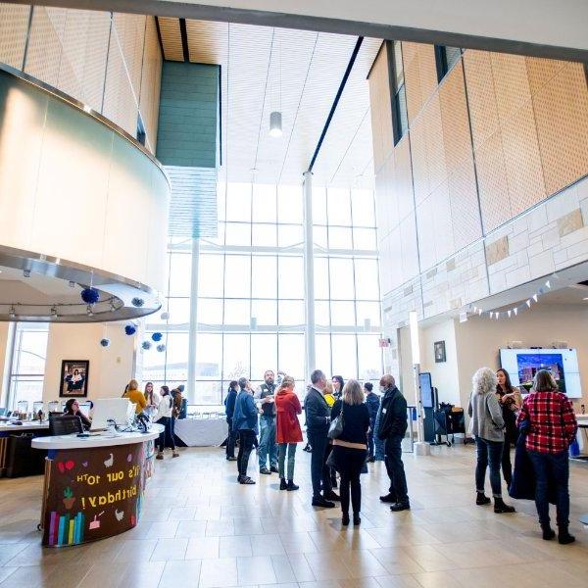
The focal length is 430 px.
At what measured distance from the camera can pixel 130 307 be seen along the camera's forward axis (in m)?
5.59

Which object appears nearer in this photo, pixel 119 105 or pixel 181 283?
pixel 119 105

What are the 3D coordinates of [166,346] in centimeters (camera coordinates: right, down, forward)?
(-490, 201, 1648)

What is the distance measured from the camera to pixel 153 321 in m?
16.5

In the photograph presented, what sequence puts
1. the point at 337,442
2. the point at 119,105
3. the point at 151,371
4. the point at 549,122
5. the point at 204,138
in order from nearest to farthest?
1. the point at 337,442
2. the point at 549,122
3. the point at 119,105
4. the point at 204,138
5. the point at 151,371

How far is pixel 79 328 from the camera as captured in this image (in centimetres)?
1196

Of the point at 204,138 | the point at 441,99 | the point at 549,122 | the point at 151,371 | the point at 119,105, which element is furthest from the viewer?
the point at 151,371

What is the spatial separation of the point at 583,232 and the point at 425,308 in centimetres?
463

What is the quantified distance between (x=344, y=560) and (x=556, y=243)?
16.1 ft

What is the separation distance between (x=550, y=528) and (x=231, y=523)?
9.64 feet

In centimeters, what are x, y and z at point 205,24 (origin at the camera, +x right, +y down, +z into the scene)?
(-207, -628, 1005)

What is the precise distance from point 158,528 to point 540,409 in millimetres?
3744

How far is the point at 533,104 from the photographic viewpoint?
6.40 meters

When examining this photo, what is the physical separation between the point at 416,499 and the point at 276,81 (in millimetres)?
10970

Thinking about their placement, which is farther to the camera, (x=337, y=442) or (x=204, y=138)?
(x=204, y=138)

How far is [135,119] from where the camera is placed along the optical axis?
331 inches

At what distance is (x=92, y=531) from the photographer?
3.83 meters

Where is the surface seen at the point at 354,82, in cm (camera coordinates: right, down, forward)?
(178, -624, 1272)

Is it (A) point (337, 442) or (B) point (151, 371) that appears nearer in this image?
(A) point (337, 442)

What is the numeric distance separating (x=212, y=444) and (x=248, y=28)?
33.1 ft

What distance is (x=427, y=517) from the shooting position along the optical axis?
445 cm

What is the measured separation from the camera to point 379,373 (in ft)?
58.1

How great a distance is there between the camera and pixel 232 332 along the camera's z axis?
17.1 meters
